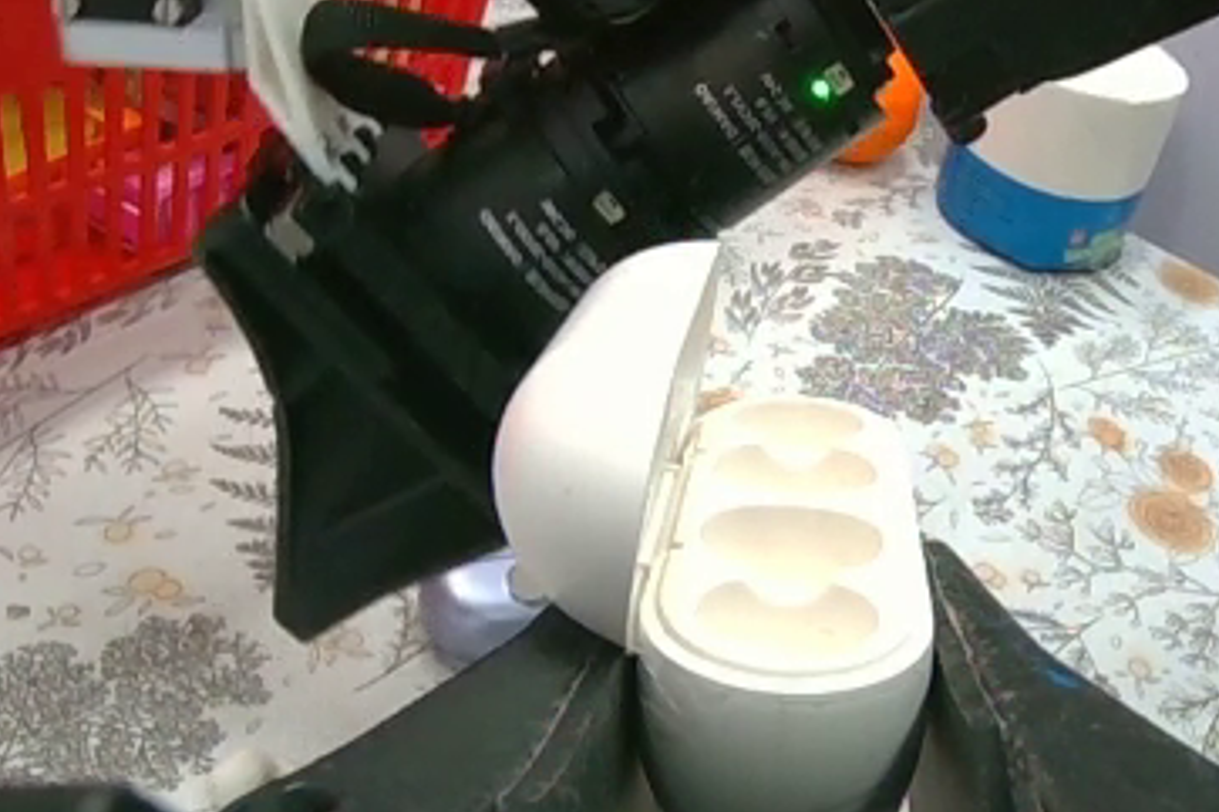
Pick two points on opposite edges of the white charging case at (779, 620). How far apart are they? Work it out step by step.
Physical size ≈ 5.2 cm
Opposite edges: (587, 299), (893, 810)
Size in the image = √((893 − 587)² + (810 − 299)²) = 596 px
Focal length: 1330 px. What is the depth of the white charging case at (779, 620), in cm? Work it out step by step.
Distance from the camera = focal length × physical size ÷ size in the image = 1330 × 5.2 ÷ 596 = 11.6 cm
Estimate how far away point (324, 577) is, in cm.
33.8
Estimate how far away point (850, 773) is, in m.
0.100
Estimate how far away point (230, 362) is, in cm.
50.8
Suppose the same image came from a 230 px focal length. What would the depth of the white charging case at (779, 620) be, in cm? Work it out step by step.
Distance from the camera = focal length × physical size ÷ size in the image = 230 × 5.2 ÷ 596 = 2.0 cm
